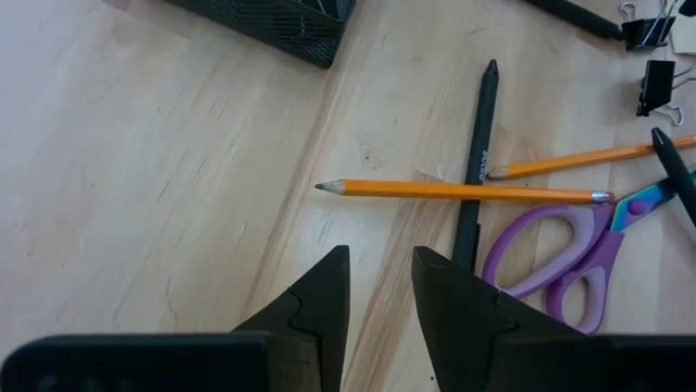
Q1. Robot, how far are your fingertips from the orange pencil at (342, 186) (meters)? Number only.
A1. 0.06

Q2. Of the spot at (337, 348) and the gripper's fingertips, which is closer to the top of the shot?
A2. the gripper's fingertips

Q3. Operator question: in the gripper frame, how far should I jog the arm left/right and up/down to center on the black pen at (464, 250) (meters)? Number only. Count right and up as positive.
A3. 0.05, -0.03

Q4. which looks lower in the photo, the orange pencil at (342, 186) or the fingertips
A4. the fingertips

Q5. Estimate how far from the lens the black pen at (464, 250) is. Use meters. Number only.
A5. 0.18

